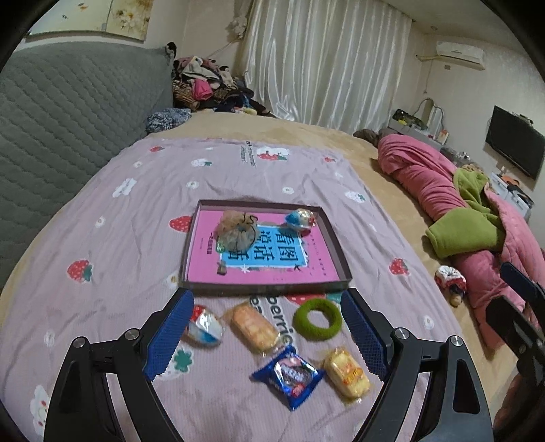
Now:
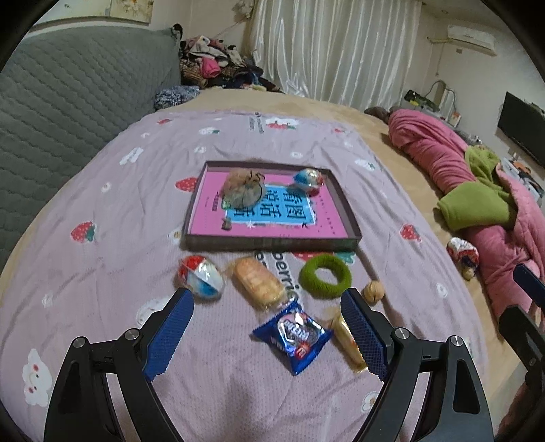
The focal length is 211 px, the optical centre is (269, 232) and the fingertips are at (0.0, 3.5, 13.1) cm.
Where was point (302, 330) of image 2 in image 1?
[297, 373]
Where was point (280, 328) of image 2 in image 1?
[277, 372]
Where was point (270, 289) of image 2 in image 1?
[267, 336]
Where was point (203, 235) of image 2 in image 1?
[200, 282]
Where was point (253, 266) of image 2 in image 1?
[250, 314]
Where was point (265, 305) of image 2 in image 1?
[263, 351]
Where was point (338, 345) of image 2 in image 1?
[330, 383]
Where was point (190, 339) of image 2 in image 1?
[195, 382]
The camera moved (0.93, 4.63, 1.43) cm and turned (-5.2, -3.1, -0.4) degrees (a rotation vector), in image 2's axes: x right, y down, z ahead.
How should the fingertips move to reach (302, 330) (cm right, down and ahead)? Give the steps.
Match in image 1: (297, 373)
Lens distortion: too large to triangulate
Depth ≈ 22.8 cm
Right of the camera ≈ 4.0 cm
Down from the camera ≈ 11.6 cm
From the fingertips = (right, down, depth) - fingertips = (4.0, 11.6, 22.8) - (0.0, 3.5, 13.1) = (4.0, 8.1, 9.7) cm
If I closed now, would that point be between the fingertips? no
